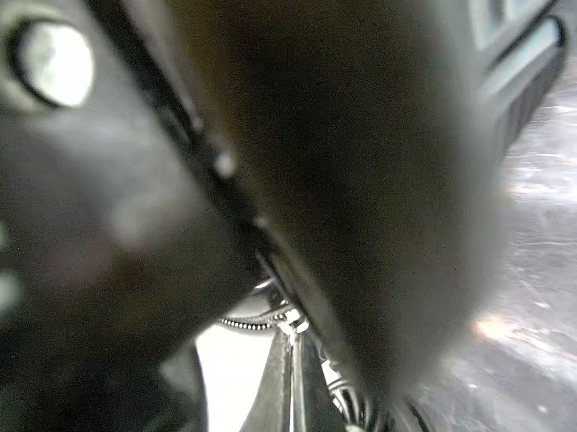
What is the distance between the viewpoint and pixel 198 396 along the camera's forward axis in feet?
0.27

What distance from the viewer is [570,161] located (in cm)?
16.9

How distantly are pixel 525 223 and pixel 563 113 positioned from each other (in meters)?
0.11

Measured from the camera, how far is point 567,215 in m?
0.15

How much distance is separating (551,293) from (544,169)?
0.09 metres

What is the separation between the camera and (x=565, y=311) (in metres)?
0.13

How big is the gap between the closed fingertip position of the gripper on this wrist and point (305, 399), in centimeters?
3.1

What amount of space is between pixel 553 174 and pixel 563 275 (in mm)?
76

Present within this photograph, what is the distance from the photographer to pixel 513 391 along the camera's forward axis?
4.68 inches

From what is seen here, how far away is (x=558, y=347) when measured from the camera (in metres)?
0.12

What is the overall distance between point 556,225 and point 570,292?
0.04 m

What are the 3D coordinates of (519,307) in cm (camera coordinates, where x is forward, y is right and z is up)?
(13.6, 13.1, -4.9)

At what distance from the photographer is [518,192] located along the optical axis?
0.17 metres

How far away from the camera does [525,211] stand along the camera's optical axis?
16.4 centimetres

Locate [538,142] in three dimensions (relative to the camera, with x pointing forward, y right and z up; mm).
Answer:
(190, 201, 55)

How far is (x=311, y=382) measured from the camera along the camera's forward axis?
2.78 inches

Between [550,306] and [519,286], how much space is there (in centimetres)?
1.5

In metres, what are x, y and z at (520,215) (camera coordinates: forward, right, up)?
(0.164, 0.160, 0.000)

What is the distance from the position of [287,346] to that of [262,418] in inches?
0.95
